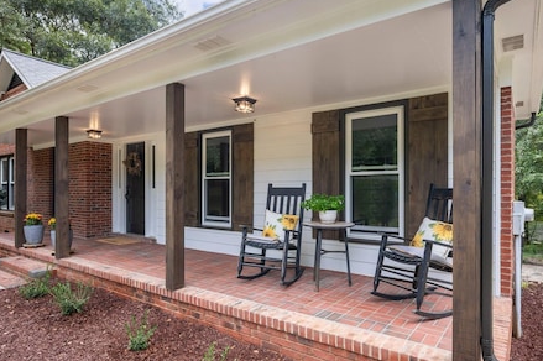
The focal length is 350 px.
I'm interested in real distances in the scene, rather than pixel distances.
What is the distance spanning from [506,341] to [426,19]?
215cm

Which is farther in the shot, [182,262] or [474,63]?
[182,262]

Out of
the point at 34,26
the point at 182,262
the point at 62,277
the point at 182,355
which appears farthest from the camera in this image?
the point at 34,26

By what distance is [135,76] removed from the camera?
3.77 meters

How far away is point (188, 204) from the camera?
5983mm

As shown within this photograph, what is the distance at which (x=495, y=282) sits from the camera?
3.09 m

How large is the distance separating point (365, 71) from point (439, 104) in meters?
1.00

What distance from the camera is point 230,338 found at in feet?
9.49

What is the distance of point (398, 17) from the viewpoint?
6.97 ft

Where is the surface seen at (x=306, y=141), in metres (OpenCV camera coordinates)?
(0.48, -0.51, 4.65)

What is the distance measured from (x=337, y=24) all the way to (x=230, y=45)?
3.14 feet

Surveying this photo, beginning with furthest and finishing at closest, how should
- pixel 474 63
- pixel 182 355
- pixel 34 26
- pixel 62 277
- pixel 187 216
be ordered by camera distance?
1. pixel 34 26
2. pixel 187 216
3. pixel 62 277
4. pixel 182 355
5. pixel 474 63

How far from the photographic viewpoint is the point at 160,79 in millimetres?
3589

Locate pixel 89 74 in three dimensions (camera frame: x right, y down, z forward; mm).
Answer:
(-1936, -1123, 3853)

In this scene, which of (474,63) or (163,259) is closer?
(474,63)

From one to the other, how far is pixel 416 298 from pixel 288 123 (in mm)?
2839

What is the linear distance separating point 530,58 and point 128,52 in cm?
358

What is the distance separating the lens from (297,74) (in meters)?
3.30

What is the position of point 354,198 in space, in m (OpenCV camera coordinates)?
(1.04, 0.23, 4.24)

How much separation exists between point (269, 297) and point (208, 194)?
117 inches

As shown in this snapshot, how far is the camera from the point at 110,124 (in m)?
5.87

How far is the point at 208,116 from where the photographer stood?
17.0 ft
